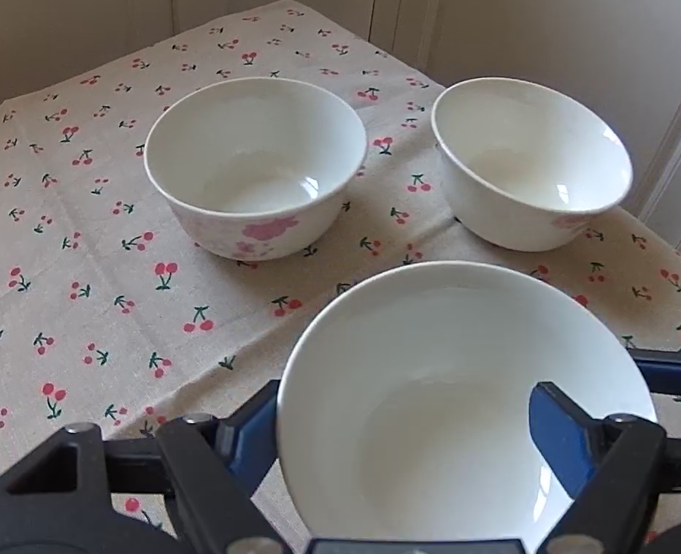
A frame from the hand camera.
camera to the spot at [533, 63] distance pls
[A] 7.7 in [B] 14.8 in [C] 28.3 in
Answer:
[C] 28.3 in
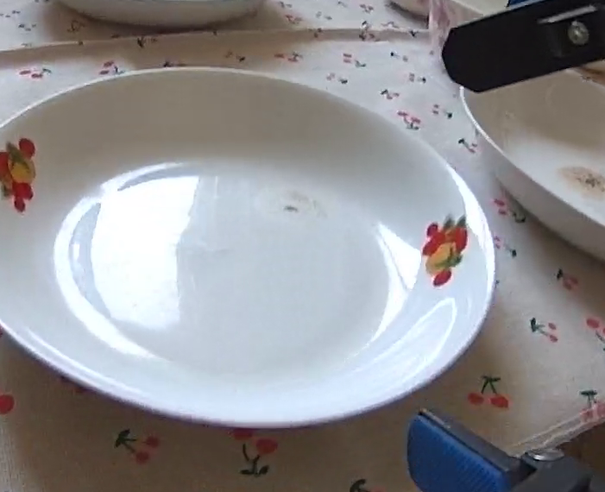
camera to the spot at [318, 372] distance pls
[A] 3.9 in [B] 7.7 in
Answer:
[B] 7.7 in
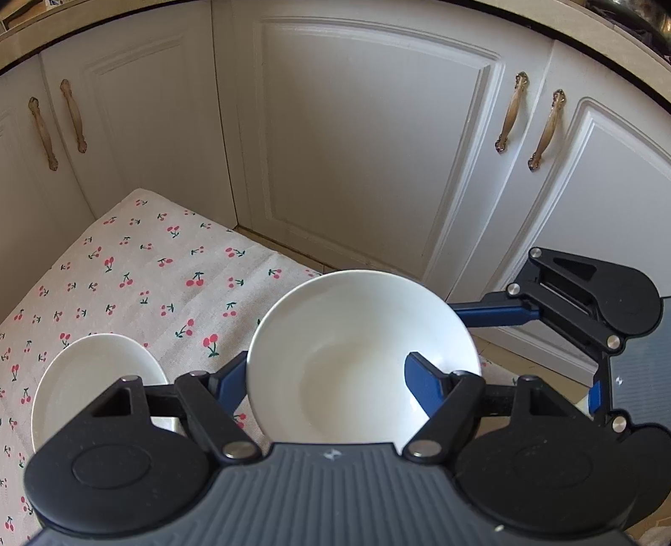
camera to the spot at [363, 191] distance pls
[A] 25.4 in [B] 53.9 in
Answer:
[A] 25.4 in
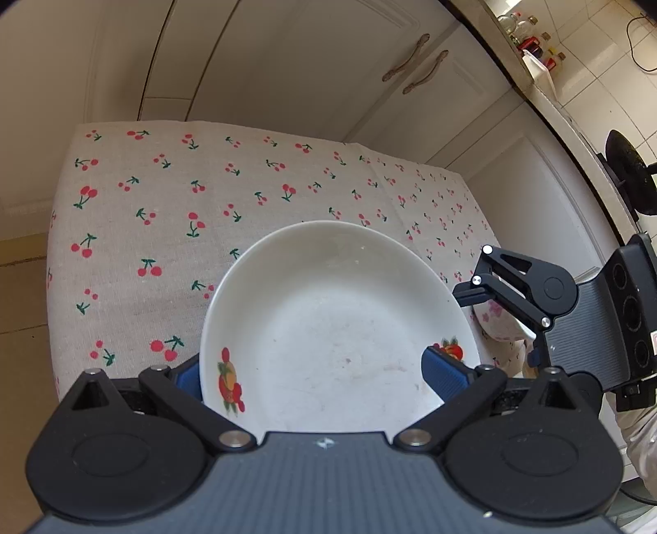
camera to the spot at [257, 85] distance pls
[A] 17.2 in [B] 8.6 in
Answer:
[A] 17.2 in
